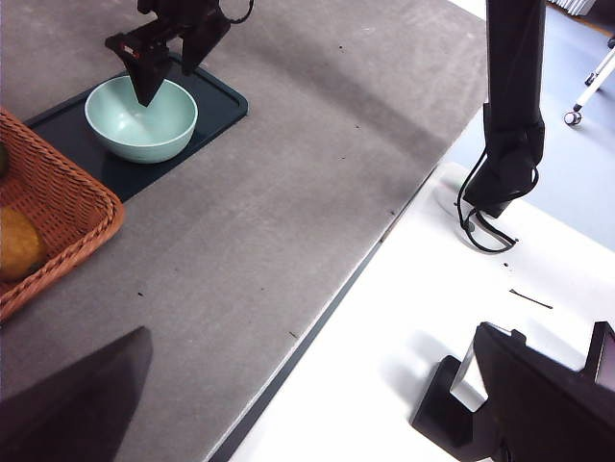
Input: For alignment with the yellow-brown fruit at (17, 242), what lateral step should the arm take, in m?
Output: Probably 0.262 m left.
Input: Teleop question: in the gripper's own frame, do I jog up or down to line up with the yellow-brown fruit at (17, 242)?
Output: Go down.
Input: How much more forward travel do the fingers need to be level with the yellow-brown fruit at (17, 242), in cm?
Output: About 25.3 cm along the axis.
